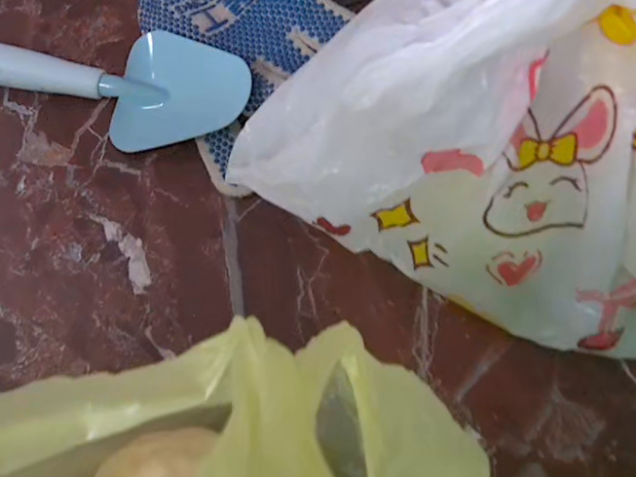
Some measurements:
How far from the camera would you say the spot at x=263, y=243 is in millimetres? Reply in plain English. Measured from the camera, the spot at x=263, y=243 is 350 mm away.
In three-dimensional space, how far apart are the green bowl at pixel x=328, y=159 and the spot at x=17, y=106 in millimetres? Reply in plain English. I can't see the green bowl here.
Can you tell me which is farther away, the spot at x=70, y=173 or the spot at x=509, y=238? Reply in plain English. Comparing how far the spot at x=70, y=173 and the spot at x=509, y=238 are from the camera, the farther is the spot at x=70, y=173.
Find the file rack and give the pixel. I can't find the file rack in this picture.
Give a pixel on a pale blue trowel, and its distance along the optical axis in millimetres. x=139, y=89, 373 mm
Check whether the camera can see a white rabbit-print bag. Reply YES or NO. YES
